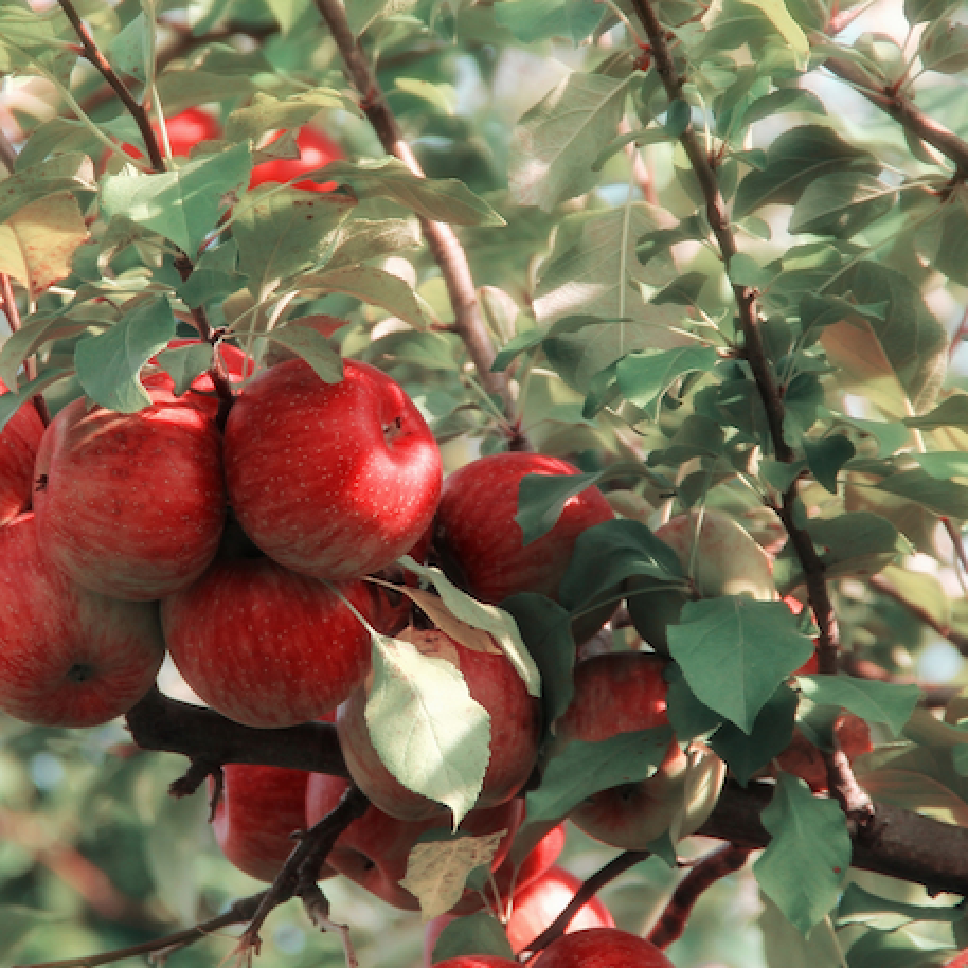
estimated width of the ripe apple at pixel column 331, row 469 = 7 cm
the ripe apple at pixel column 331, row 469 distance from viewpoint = 59 cm
